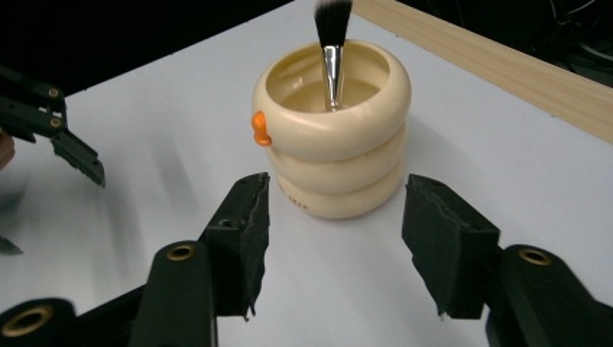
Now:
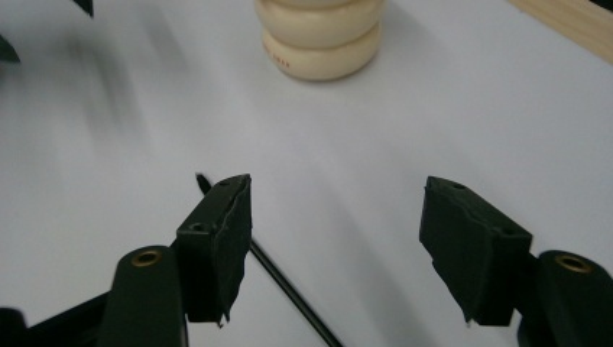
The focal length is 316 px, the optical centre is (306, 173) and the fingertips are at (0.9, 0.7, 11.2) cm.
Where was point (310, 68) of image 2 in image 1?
[329, 209]
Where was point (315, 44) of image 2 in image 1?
[334, 189]
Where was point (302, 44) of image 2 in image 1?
[321, 190]
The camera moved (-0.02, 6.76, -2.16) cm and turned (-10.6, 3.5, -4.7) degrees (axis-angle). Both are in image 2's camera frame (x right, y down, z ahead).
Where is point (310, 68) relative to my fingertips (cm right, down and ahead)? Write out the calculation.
In image 1: (329, 209)
Lens distortion: small
With the camera's turn undone = (329, 209) rotated by (10.6, -3.5, 4.7) degrees = (309, 151)
Shift in y = 151 - 68 = 83 px
Pixels from centre = 151 - 173 = -22 px
Depth = (focal length * move down - pixels from centre * move ahead) / shift = (316 * 6.76 - (-22) * (-2.16)) / 83 = (2136.16 - 47.52) / 83 = 2088.64 / 83 = 25.2 cm
Right of the camera = (x - centre x) * depth / focal length = (310 - 306) * 25.2 / 316 = 0.3 cm
Down from the camera = (y - centre y) * depth / focal length = (68 - 173) * 25.2 / 316 = -8.4 cm
From the fingertips = (right, down, depth) - fingertips = (0.3, -8.4, 25.2) - (0.9, 0.7, 11.2) = (-0.6, -9.1, 14.0) cm
Is that point where the fingertips would close? no
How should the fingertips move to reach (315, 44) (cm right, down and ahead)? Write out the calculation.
In image 1: (334, 189)
Lens distortion: small
With the camera's turn undone = (334, 189) rotated by (10.6, -3.5, 4.7) degrees = (316, 132)
Shift in y = 132 - 44 = 88 px
Pixels from centre = 132 - 173 = -41 px
Depth = (focal length * move down - pixels from centre * move ahead) / shift = (316 * 6.76 - (-41) * (-2.16)) / 88 = (2136.16 - 88.56) / 88 = 2047.6 / 88 = 23.3 cm
Right of the camera = (x - centre x) * depth / focal length = (315 - 306) * 23.3 / 316 = 0.7 cm
Down from the camera = (y - centre y) * depth / focal length = (44 - 173) * 23.3 / 316 = -9.5 cm
From the fingertips = (right, down, depth) - fingertips = (0.7, -9.5, 23.3) - (0.9, 0.7, 11.2) = (-0.2, -10.2, 12.1) cm
Is that point where the fingertips would close? no
